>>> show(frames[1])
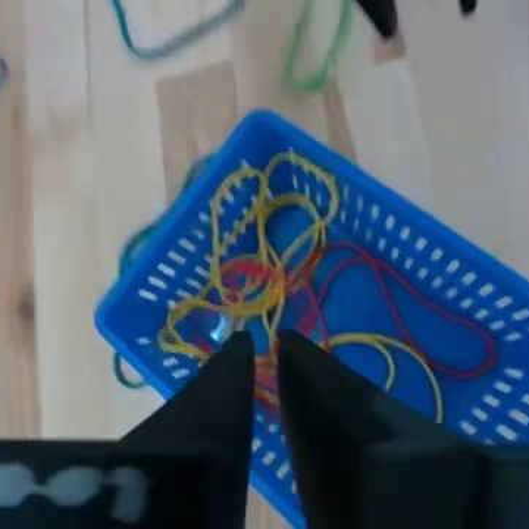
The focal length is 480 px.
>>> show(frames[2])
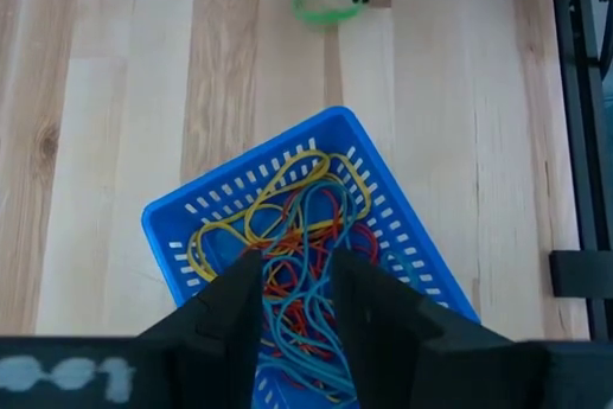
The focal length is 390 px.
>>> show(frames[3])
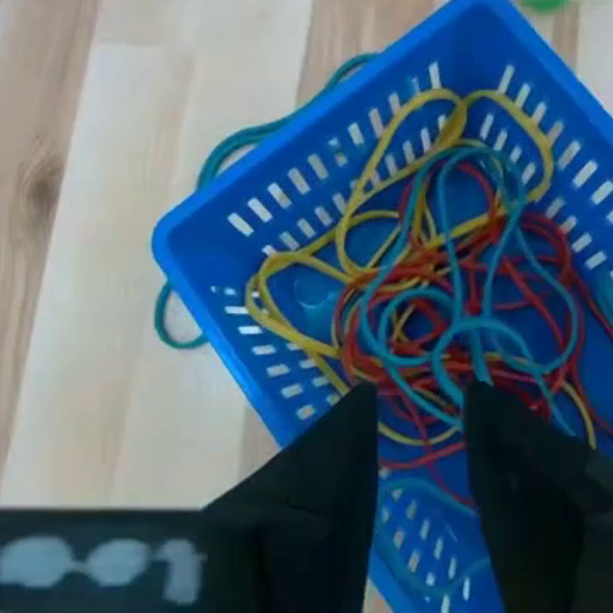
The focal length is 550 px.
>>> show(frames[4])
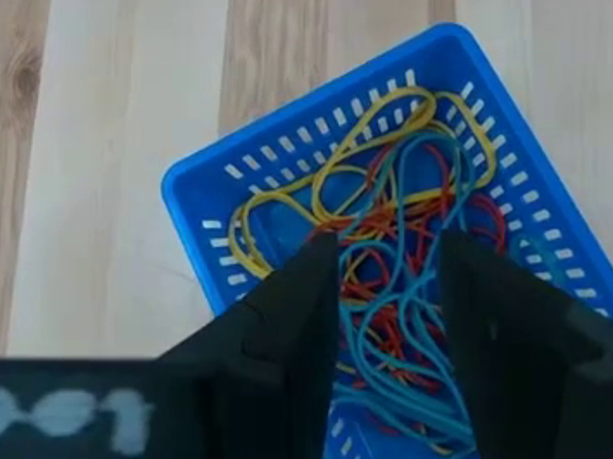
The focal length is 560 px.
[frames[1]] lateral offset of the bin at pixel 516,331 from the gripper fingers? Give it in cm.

Looks like 10.1 cm to the right.

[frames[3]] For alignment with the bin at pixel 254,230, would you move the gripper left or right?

Left, as far as I can tell.

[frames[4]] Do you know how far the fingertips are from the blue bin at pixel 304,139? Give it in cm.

approx 9.8 cm

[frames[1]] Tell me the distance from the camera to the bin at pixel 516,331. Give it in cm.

Looks like 18.1 cm.

